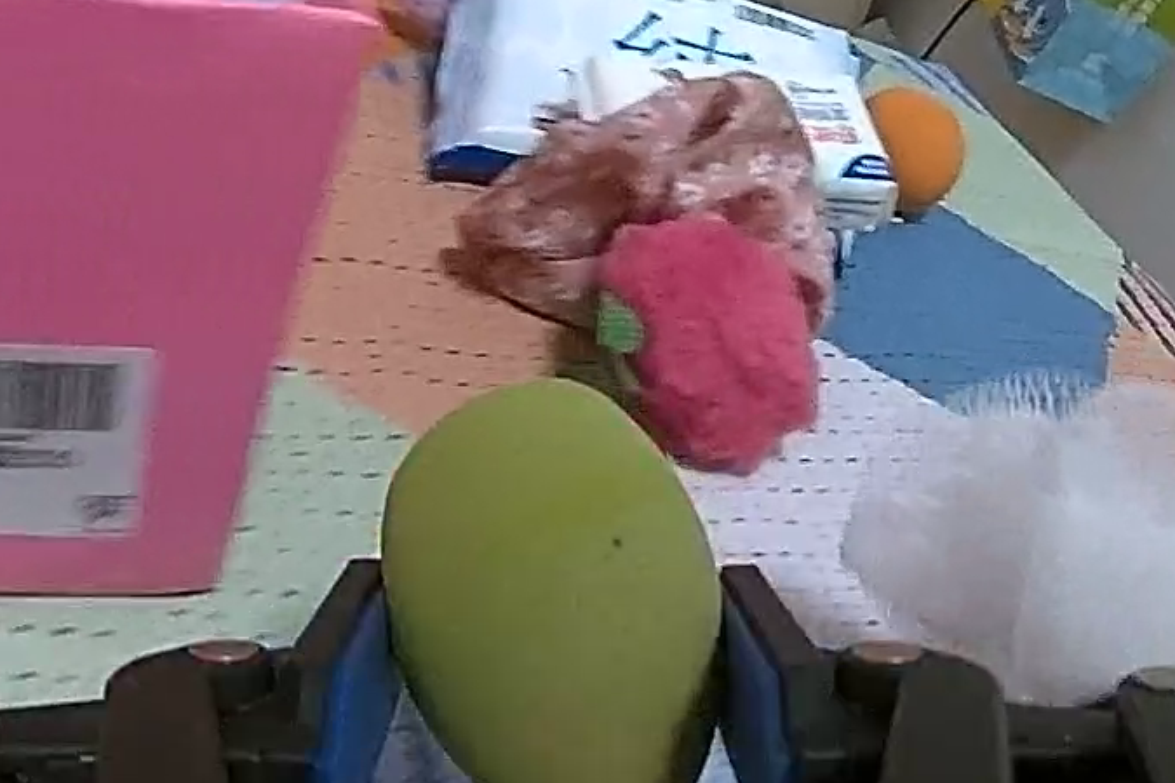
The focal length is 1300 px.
Please provide the camera-relative position of the green egg-shaped sponge as an (x, y, z) triple in cm, using the convention x right, y down, z forward.
=> (0.1, 2.9, 12.8)
